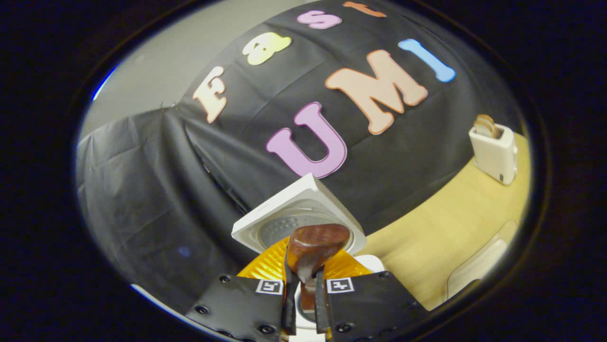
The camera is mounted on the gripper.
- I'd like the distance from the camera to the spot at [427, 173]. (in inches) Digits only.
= 18.9
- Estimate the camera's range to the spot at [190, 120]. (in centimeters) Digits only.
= 60.6
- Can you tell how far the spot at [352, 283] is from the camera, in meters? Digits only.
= 0.056
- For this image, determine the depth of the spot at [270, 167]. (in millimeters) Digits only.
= 588
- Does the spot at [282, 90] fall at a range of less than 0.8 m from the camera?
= Yes
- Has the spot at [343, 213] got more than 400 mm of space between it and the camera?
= No
